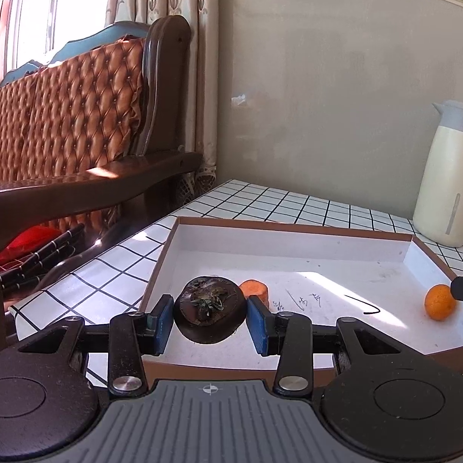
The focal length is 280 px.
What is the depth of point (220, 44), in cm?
59.5
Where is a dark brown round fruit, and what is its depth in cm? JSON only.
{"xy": [209, 309], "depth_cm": 13.0}
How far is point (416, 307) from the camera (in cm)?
25.8
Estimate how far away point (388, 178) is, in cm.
53.5
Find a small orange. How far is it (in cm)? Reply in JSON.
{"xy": [439, 302], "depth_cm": 22.3}
